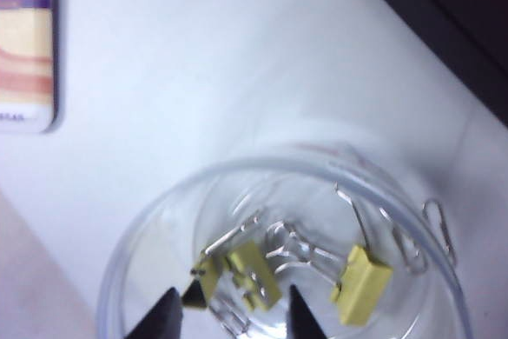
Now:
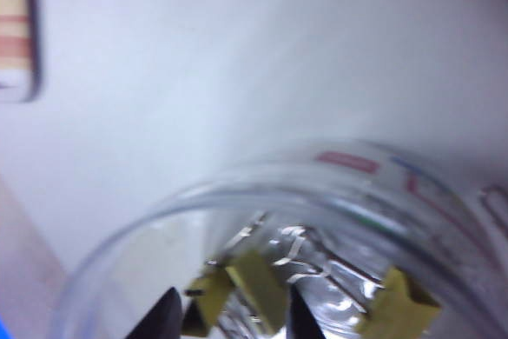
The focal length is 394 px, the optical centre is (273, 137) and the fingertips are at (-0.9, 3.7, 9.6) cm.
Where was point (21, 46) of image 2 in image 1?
[42, 84]
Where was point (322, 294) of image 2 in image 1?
[305, 276]
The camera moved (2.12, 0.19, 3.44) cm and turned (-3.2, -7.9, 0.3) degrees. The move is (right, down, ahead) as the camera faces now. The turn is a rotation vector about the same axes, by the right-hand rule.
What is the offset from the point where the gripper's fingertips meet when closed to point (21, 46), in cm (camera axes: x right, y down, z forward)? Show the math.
Same point in image 1: (42, 84)
Lens distortion: small
Corrected for the turn = (42, 84) rotated by (3.2, 7.9, -0.3) degrees = (108, 67)
Parallax in x = 108 - 21 = 87 px
Pixels from centre = 108 - 273 = -165 px
Depth = (focal length · move right - pixels from centre · move ahead) / parallax = (394 · 2.12 - (-165) · 3.44) / 87 = (835.28 - (-567.6)) / 87 = 1402.88 / 87 = 16.1 cm
Right of the camera = (x - centre x) · depth / focal length = (21 - 273) · 16.1 / 394 = -10.3 cm
Down from the camera = (y - centre y) · depth / focal length = (46 - 137) · 16.1 / 394 = -3.7 cm
From the fingertips = (right, down, depth) - fingertips = (-10.3, -3.7, 16.1) - (-0.9, 3.7, 9.6) = (-9.4, -7.4, 6.5) cm
Between the fingers? no
